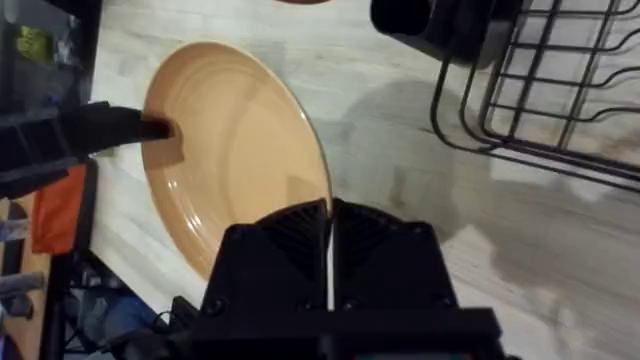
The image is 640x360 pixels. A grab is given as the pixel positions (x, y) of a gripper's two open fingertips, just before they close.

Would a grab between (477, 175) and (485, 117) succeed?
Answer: Yes

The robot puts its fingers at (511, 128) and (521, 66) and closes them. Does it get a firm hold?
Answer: No

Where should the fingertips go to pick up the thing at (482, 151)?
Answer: [[477, 165], [486, 128]]

